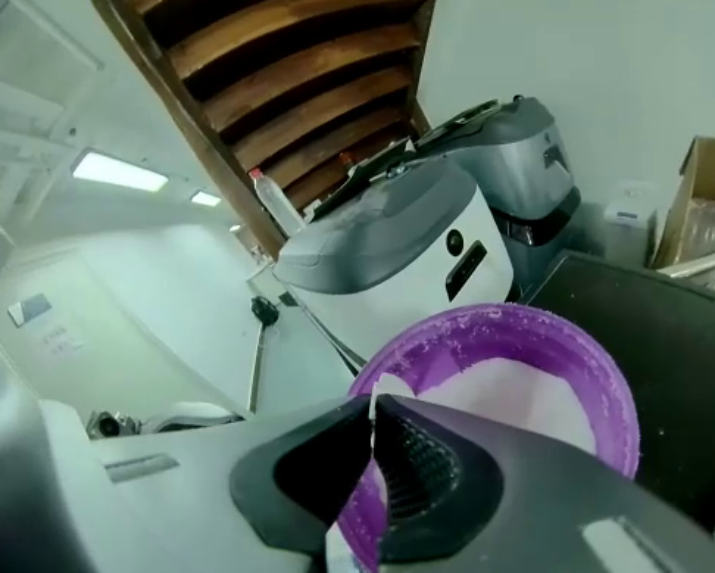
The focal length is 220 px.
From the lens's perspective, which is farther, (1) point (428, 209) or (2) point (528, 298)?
(1) point (428, 209)

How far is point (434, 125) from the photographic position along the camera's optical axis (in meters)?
1.298

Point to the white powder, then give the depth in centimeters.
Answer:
(521, 395), 13.4 centimeters

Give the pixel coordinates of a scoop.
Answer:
(392, 385)

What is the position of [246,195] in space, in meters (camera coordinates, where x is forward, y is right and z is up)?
(1.230, -0.674, 0.544)

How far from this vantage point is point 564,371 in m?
0.104

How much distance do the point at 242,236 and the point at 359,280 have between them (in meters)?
5.114

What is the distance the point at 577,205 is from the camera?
0.674 meters

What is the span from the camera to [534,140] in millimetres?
527

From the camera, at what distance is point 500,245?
0.503 m

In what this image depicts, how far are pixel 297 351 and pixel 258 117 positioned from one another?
2229mm

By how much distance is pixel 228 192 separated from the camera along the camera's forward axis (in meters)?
1.201

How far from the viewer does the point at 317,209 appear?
1.578 feet

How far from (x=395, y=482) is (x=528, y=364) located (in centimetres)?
13.1

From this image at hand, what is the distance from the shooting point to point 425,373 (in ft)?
0.592

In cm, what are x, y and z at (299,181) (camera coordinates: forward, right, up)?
(140.5, -39.7, 69.7)

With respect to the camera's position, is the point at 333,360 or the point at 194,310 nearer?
the point at 333,360

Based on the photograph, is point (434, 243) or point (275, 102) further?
point (275, 102)

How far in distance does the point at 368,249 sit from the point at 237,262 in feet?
14.823
